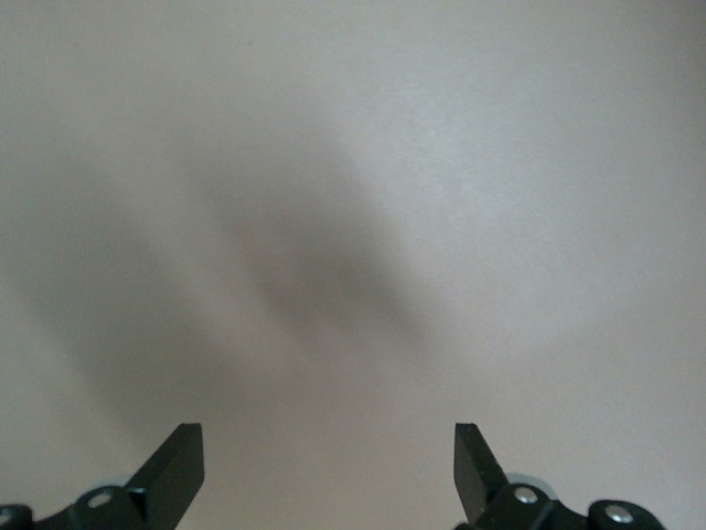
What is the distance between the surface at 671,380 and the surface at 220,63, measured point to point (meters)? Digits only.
0.432

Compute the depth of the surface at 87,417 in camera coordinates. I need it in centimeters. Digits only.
38.8

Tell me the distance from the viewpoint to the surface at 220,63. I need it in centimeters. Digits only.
32.4

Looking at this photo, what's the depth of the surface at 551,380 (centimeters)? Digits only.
34.6

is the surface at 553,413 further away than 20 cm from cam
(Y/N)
Y.

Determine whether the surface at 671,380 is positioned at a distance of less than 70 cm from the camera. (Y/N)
Y.

